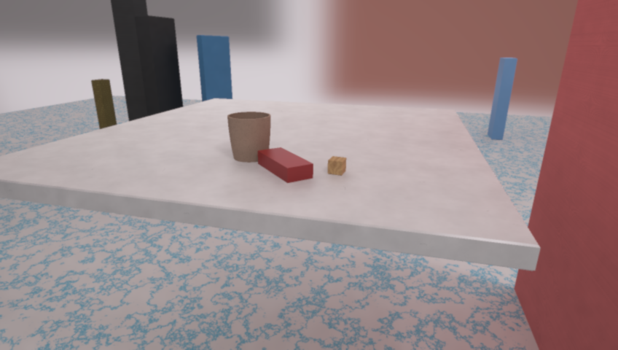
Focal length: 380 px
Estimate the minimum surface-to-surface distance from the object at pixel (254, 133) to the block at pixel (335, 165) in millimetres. Approx. 118 mm
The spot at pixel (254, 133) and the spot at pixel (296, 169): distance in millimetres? Approx. 116 mm
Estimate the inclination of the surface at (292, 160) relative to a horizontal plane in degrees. Approx. 0 degrees
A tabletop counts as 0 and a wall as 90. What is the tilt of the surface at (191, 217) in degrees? Approx. 90 degrees
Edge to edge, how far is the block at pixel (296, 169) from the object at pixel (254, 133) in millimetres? Approx. 8 mm
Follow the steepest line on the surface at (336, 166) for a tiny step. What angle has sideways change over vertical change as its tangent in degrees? Approx. 0 degrees
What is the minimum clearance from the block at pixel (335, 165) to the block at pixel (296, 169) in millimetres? Approx. 29 mm
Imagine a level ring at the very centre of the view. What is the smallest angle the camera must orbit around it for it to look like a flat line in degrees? Approx. 19 degrees
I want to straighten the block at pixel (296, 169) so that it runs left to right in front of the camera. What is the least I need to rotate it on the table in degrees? Approx. 59 degrees
